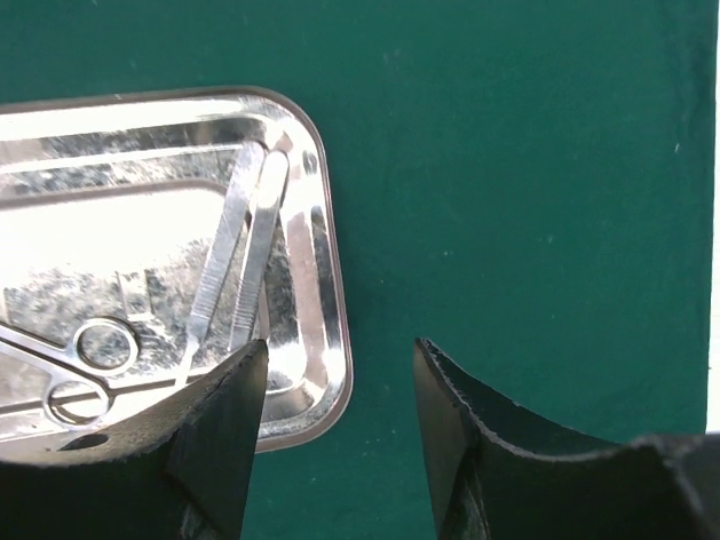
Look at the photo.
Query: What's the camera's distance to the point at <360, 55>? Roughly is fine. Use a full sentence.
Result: The depth of the point at <360, 55> is 0.21 meters.
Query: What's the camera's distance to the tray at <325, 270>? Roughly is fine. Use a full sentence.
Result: The depth of the tray at <325, 270> is 0.21 meters.
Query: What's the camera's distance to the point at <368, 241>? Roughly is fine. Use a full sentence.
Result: The depth of the point at <368, 241> is 0.22 meters.
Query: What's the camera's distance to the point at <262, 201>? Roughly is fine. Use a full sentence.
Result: The depth of the point at <262, 201> is 0.21 meters.
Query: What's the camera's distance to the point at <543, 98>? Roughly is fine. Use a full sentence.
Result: The depth of the point at <543, 98> is 0.22 meters.
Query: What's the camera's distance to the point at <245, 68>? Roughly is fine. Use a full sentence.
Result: The depth of the point at <245, 68> is 0.20 meters.
